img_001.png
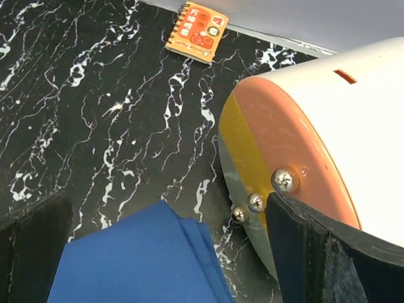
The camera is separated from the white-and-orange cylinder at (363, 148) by 24.1 centimetres.
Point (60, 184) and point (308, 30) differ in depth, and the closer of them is point (60, 184).
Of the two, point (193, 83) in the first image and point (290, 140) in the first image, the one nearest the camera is point (290, 140) in the first image.
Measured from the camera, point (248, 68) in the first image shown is 56.4 centimetres away.
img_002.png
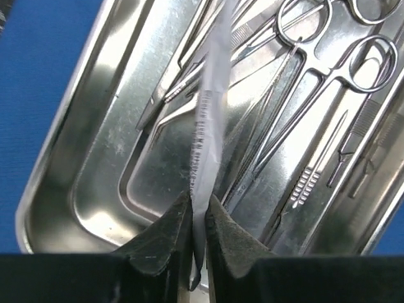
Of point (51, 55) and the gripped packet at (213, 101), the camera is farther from point (51, 55).
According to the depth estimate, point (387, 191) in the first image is 23.6 centimetres from the camera.
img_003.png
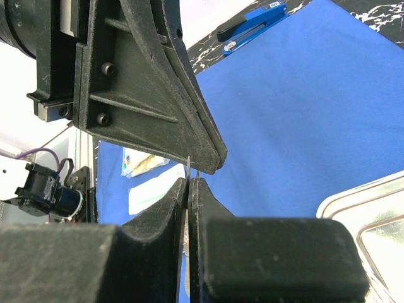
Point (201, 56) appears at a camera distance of 59.2 centimetres.
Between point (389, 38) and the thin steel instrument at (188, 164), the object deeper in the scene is point (389, 38).
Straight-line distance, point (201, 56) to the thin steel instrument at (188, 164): 51.1 centimetres.
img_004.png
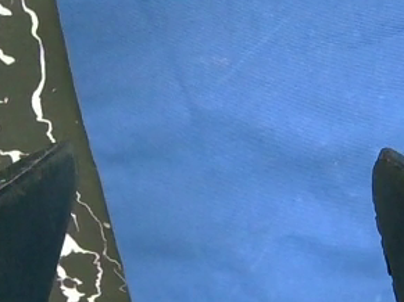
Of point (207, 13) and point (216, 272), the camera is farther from point (216, 272).
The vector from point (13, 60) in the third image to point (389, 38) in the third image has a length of 76.4 centimetres.
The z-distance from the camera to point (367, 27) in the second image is 17.7 centimetres.
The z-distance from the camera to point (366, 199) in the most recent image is 28.5 centimetres.
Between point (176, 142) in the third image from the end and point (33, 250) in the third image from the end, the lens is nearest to point (33, 250) in the third image from the end.
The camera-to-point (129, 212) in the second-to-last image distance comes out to 46.2 centimetres.
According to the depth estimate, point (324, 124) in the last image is 27.1 centimetres from the camera.
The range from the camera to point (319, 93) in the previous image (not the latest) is 39.0 centimetres.
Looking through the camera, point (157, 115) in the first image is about 51.2 centimetres away.
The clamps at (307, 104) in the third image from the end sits 18.3 centimetres from the camera.
